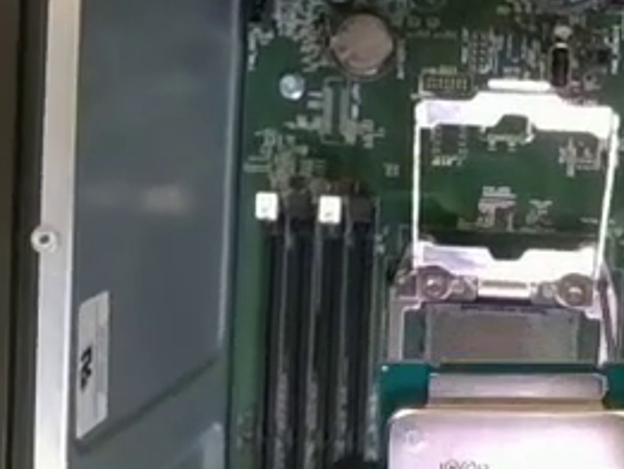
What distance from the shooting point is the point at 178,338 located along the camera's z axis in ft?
0.904

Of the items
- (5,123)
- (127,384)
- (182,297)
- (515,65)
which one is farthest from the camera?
(515,65)

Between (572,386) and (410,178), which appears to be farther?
(410,178)

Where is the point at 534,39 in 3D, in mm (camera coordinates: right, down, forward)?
(73, -64, 304)

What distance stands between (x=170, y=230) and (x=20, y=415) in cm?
9.0

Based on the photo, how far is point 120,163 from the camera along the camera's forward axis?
0.737 feet

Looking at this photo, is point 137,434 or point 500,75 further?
point 500,75

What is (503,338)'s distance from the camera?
307 millimetres

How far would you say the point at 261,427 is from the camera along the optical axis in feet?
1.060

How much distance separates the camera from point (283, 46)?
319 mm

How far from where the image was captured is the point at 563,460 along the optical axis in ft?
0.571

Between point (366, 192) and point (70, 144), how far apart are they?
6.06 inches

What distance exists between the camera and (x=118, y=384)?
0.762 ft

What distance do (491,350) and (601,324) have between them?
0.037 meters

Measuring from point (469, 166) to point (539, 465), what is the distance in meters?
0.151

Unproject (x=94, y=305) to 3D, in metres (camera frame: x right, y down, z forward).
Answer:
(-0.047, 0.015, 0.214)

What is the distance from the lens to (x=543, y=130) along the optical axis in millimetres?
305
